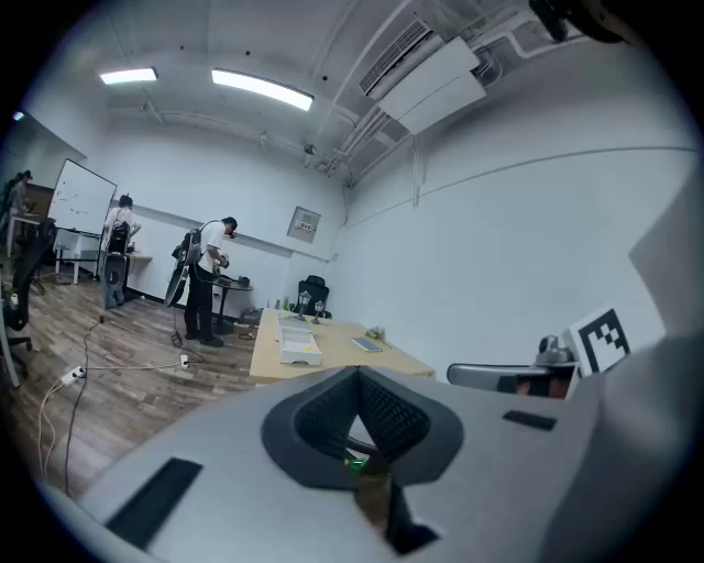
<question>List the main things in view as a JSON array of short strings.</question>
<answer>["people", "whiteboard", "table", "office chairs", "ceiling lights", "air conditioner", "power strip", "cables", "black and white square marker", "gripper"]</answer>
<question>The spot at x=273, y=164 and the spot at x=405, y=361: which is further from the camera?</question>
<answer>Of the pair the spot at x=273, y=164 and the spot at x=405, y=361, the one farther out is the spot at x=273, y=164.</answer>
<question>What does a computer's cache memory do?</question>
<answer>It stores frequently used data close to the processor so it can be accessed faster.</answer>
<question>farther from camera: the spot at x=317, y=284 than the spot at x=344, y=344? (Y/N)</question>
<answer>Y</answer>
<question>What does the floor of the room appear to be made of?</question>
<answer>It appears to be made of wood or wood-look planks.</answer>
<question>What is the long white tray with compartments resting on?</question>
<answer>the light wooden table</answer>
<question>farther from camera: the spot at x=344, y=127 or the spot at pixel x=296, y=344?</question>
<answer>Between the spot at x=344, y=127 and the spot at pixel x=296, y=344, the object deeper in the scene is the spot at x=344, y=127.</answer>
